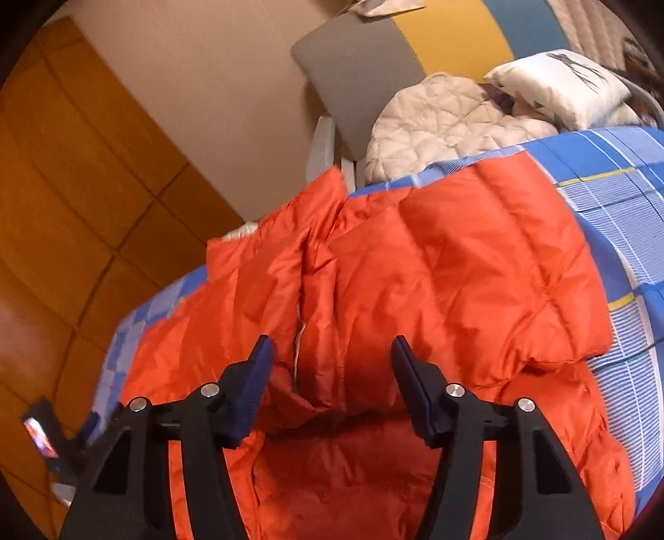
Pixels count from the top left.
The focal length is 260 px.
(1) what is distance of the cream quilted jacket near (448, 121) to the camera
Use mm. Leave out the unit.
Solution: 547
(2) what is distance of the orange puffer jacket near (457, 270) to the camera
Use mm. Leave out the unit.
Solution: 137
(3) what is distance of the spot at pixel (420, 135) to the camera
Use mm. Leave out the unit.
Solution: 558
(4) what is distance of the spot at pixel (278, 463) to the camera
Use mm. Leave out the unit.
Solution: 139
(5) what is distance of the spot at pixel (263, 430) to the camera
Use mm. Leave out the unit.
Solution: 156
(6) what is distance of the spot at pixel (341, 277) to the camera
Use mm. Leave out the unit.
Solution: 175
